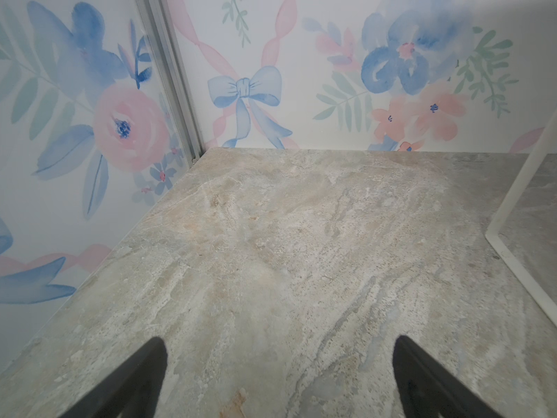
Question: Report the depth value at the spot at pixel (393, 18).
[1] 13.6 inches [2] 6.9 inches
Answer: 1

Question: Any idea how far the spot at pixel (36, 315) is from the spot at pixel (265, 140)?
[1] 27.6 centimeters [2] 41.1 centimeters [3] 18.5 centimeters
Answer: 2

